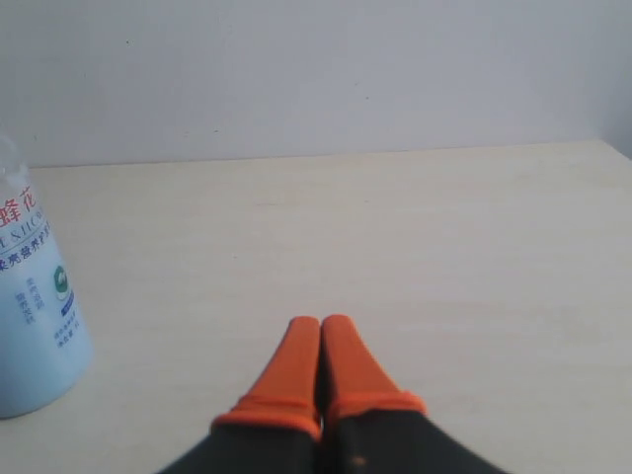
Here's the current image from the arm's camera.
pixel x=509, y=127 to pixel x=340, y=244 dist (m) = 0.337
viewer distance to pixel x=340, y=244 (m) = 0.496
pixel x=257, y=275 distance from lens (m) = 0.458
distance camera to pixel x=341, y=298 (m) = 0.424
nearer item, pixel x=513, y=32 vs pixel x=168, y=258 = pixel x=168, y=258
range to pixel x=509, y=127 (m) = 0.675
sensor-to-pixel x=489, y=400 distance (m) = 0.328
